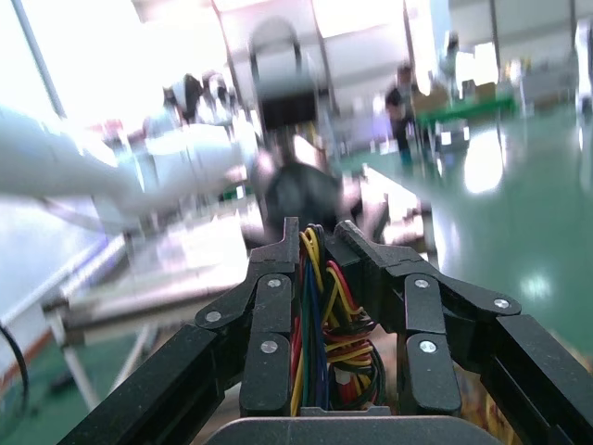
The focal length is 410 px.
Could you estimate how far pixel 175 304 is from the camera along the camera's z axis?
107.7 centimetres

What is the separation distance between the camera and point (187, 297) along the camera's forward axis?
1.071 meters

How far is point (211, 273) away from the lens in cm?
113.0

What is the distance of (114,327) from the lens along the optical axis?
1.090 metres

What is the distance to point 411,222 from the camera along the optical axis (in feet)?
3.613

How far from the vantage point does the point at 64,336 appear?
3.548 feet

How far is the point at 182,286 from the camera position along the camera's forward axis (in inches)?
43.95

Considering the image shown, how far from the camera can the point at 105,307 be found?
1.111 metres
